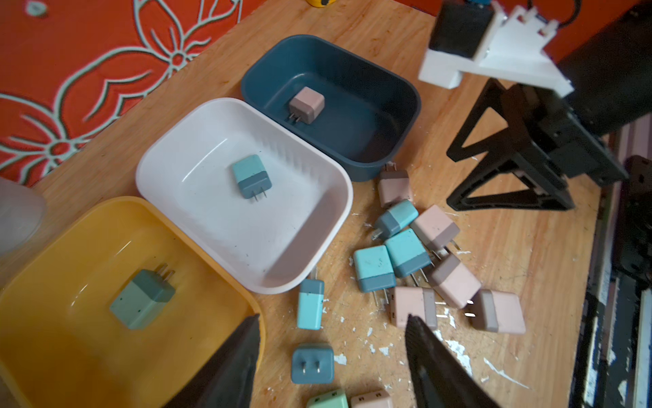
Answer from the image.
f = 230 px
Is the yellow tray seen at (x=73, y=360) less than 20 cm away from the gripper tips or not?
1. No
2. Yes
1

how far forward must the claw go to be level with the teal plug seen at (x=146, y=295)
1. 7.4 cm
2. 3.1 cm
3. 11.5 cm
4. 4.8 cm
3

how far left-right is the teal plug seen at (x=146, y=295) relative to the hand
1. 20.1 cm to the right
2. 20.1 cm to the left
2

